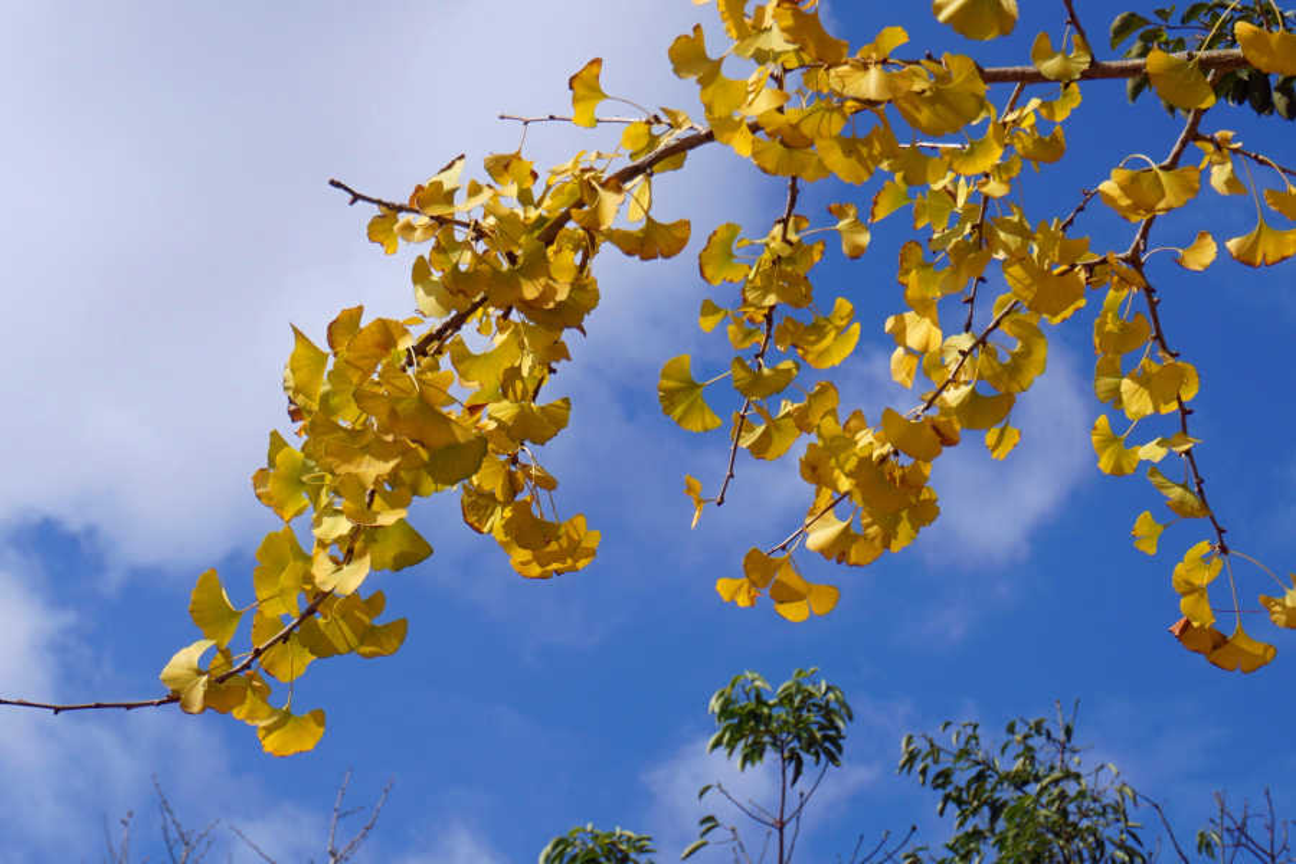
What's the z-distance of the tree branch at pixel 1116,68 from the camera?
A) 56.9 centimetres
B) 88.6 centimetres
B)
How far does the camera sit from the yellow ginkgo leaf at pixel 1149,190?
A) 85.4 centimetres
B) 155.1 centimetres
A)
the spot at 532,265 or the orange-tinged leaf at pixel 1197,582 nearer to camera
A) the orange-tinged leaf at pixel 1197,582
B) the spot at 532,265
B)
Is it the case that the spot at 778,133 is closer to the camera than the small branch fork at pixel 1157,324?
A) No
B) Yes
B)
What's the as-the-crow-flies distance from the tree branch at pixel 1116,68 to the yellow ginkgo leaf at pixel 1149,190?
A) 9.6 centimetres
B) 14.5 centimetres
A)
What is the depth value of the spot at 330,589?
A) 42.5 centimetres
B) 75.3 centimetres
B)
